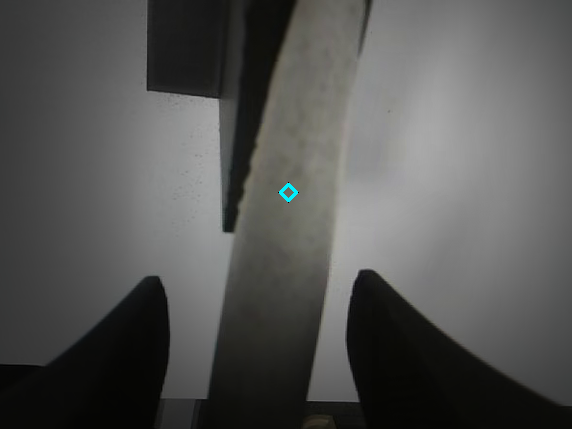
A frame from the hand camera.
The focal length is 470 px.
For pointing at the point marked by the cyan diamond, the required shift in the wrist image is up.
